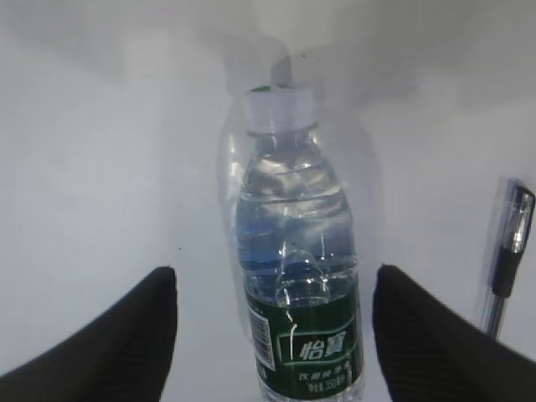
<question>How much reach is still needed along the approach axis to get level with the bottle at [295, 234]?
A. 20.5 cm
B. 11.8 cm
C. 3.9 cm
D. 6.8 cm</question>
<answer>D</answer>
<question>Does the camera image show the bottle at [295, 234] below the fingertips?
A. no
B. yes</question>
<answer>A</answer>
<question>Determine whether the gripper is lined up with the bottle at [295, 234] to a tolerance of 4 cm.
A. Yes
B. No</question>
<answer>A</answer>
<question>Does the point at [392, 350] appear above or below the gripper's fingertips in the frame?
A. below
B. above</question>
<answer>A</answer>
